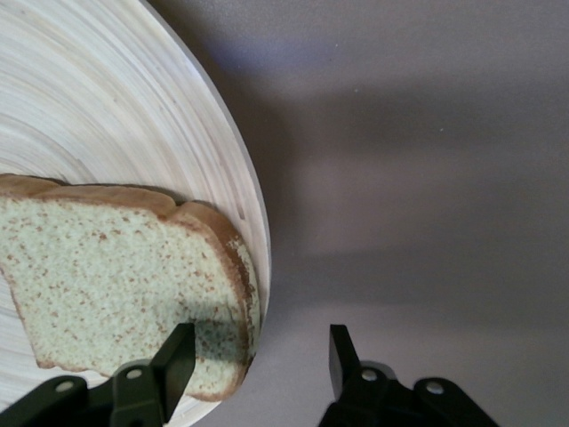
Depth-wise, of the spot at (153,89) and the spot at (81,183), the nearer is the spot at (153,89).
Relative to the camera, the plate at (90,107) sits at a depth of 15.1 centimeters.
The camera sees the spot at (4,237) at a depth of 16.8 centimeters.
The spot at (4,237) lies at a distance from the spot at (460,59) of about 23.0 centimeters.
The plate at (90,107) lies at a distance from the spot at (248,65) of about 7.3 centimeters.
